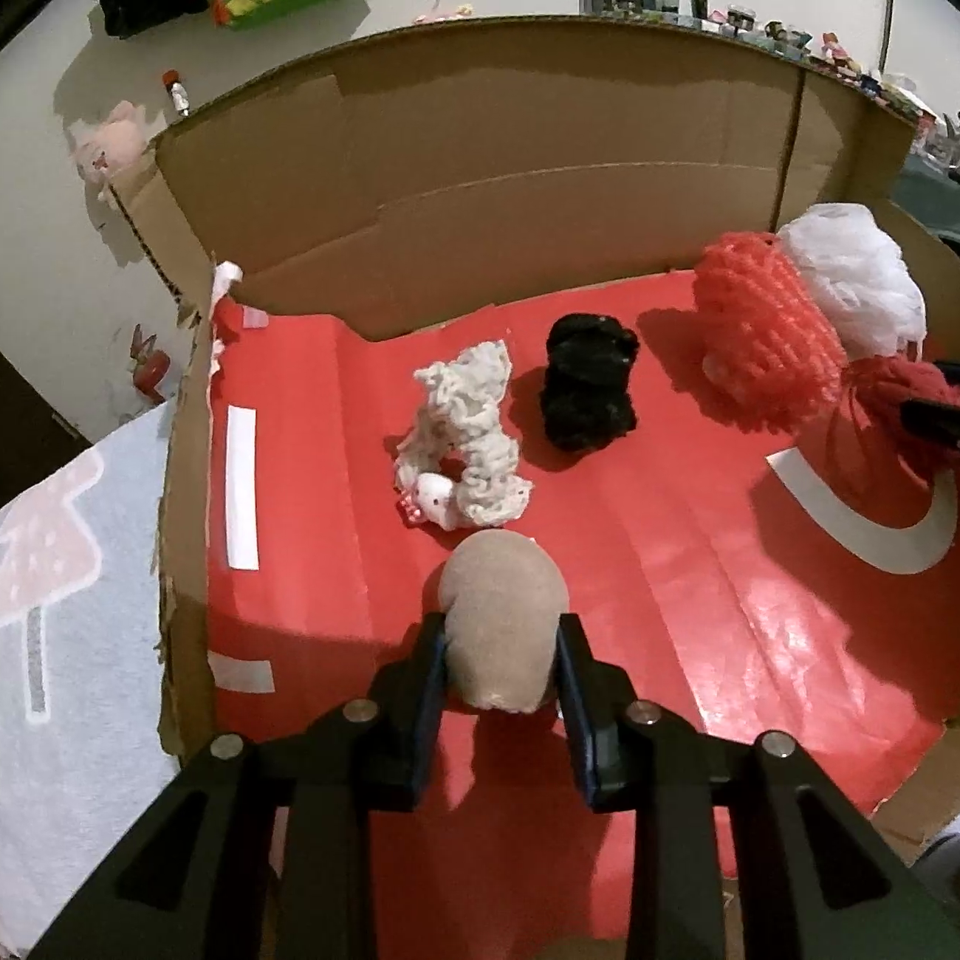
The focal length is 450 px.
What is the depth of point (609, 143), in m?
0.137
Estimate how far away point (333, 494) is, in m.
0.138
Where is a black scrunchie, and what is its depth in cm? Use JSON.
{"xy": [588, 385], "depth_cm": 13.9}
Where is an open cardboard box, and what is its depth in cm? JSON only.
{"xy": [500, 185], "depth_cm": 14.6}
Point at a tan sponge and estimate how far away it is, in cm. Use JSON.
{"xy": [504, 606], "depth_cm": 10.5}
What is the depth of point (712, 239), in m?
0.192
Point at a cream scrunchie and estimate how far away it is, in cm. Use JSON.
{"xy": [463, 444], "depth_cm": 12.7}
